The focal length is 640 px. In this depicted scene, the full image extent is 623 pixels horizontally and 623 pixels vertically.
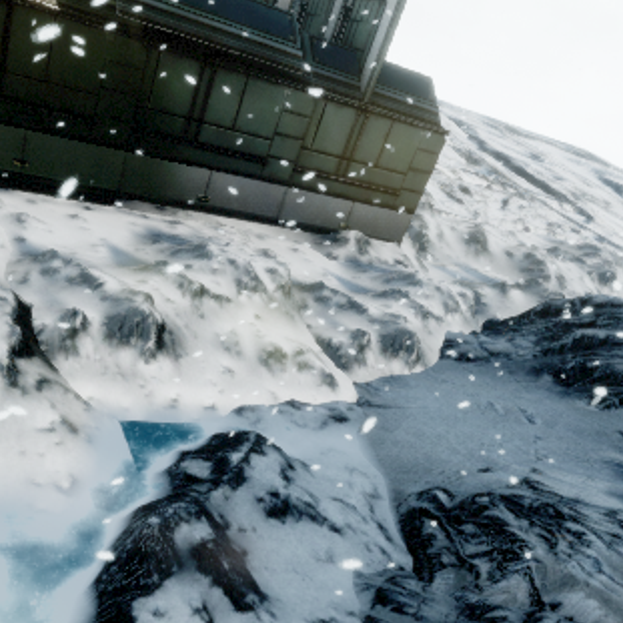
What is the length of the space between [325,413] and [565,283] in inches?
506

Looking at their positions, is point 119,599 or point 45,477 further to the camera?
point 45,477

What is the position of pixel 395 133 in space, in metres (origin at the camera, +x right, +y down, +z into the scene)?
(1.61, -3.65, 14.78)

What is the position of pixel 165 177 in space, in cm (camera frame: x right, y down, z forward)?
(-282, -251, 1225)

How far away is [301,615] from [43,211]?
812 centimetres

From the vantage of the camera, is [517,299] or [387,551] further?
[517,299]

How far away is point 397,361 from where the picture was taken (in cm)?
1096

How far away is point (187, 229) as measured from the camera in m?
12.2

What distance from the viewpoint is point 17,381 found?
6.23m

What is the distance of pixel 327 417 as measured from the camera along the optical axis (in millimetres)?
8869

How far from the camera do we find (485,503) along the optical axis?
22.9 ft

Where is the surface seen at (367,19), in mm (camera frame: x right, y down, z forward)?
(968, -5890, 14580)

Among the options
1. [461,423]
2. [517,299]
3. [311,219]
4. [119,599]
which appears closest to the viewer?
[119,599]

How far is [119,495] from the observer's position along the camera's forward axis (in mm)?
6082

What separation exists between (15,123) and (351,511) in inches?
327

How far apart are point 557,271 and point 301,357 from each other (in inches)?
490

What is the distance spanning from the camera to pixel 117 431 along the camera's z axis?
6.90 meters

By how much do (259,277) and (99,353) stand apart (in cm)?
352

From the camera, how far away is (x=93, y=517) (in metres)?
5.61

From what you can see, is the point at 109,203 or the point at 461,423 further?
the point at 109,203

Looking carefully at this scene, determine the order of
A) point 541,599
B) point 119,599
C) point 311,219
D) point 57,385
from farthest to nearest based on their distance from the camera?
point 311,219
point 57,385
point 541,599
point 119,599

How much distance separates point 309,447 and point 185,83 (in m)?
7.16

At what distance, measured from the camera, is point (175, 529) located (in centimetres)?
482
